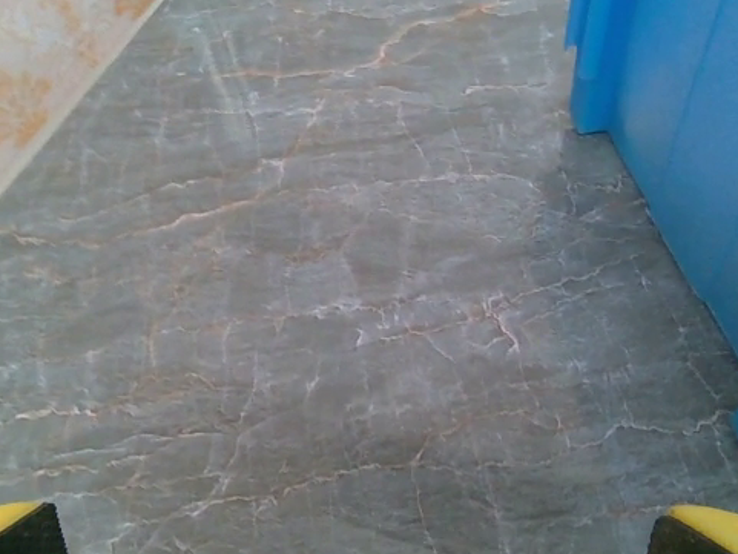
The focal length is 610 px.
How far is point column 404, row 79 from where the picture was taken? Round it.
11 inches
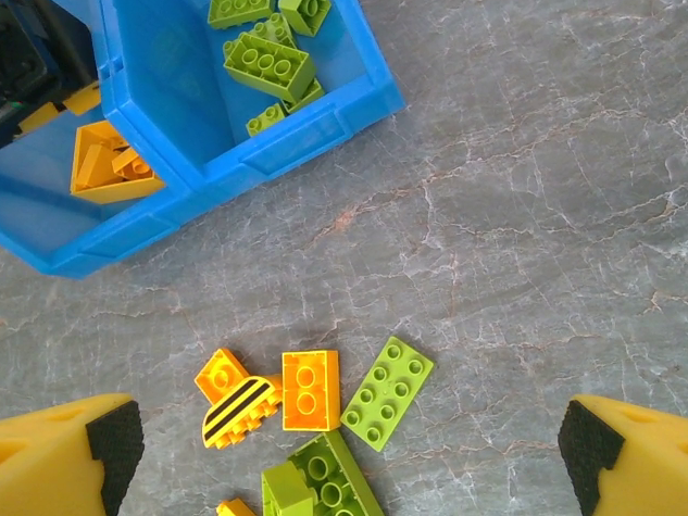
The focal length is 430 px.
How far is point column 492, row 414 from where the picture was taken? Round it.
10 inches
